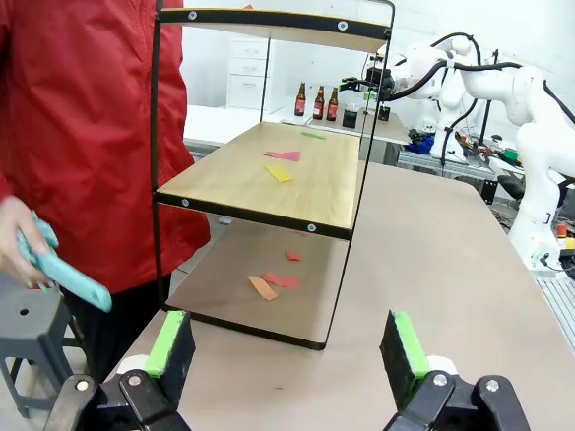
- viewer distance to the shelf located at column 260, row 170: 17 inches
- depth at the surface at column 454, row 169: 72 inches
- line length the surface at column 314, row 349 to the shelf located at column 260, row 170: 9 inches
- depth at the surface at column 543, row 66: 117 inches
